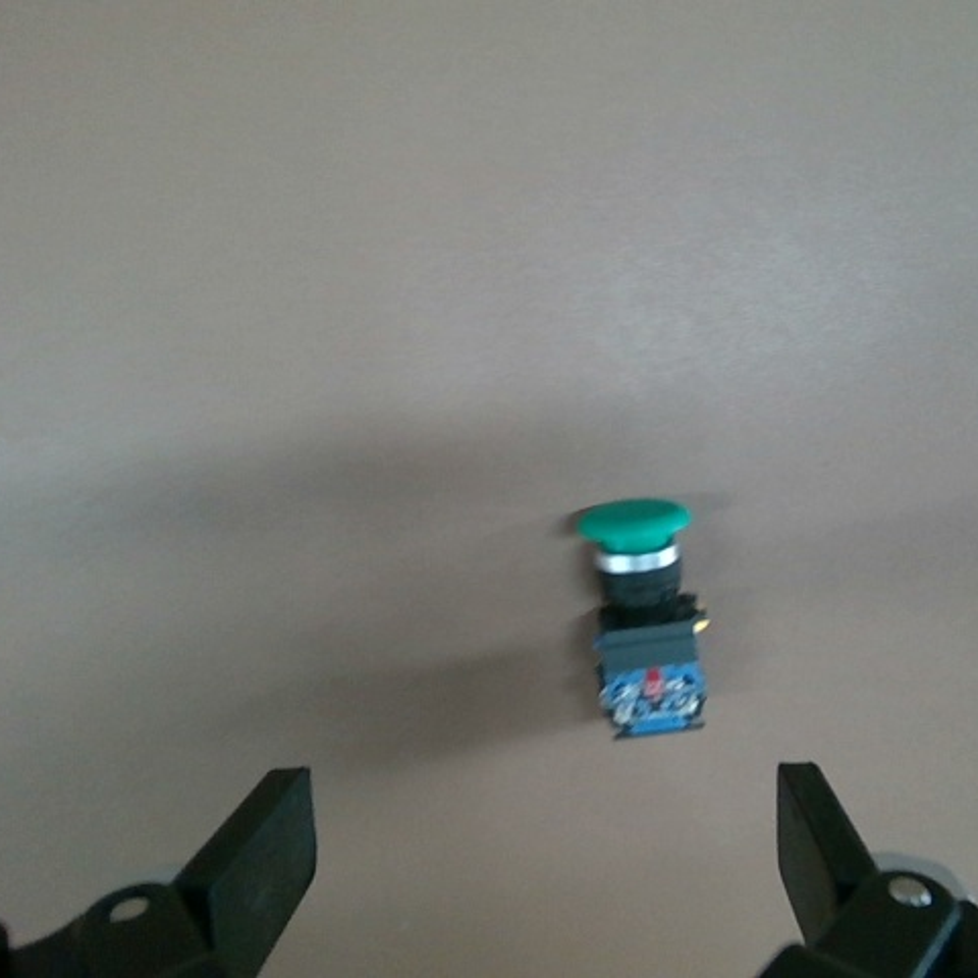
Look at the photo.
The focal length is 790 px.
[request] How much more forward travel do the fingers need to be level with the green cap near <630, 524>? Roughly is fine.
[reply] About 11 cm.
[request] how far up or down should you move the gripper, in its own frame, to line up on the green cap near <630, 524>? Roughly is fine.
[reply] A correction of 4 cm up.
[request] how far is the green cap near <630, 524> off the gripper centerline, left or right? Roughly is fine.
[reply] Something like 2 cm to the right.
